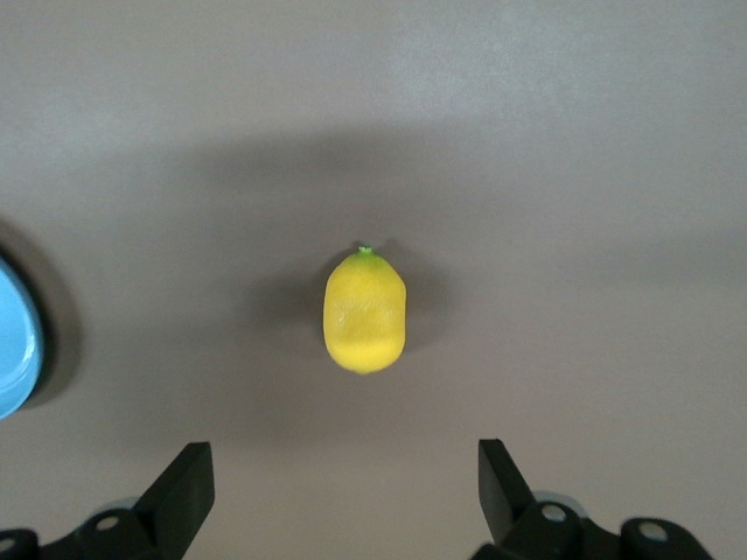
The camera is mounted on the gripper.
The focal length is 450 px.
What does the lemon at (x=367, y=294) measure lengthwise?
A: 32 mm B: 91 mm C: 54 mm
B
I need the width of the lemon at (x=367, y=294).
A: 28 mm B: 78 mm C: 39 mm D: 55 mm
D
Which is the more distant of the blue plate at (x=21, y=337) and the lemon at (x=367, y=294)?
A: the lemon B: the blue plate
B
